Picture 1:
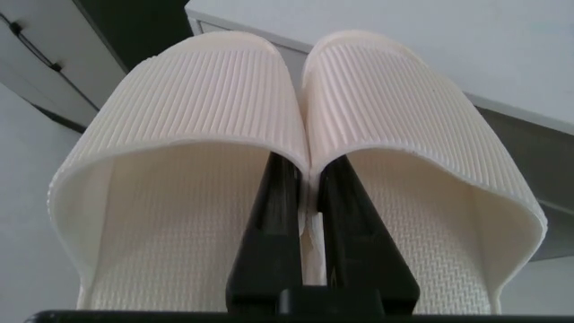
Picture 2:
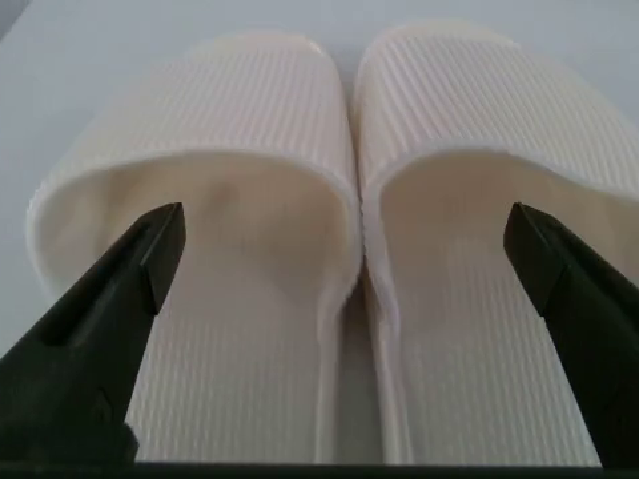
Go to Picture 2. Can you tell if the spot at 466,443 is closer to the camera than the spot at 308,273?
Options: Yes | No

Yes

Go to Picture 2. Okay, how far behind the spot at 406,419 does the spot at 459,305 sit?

25 millimetres

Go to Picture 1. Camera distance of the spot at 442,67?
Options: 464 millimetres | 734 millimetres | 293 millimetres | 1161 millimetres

293 millimetres

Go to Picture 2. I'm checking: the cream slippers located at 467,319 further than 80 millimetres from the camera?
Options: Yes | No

Yes

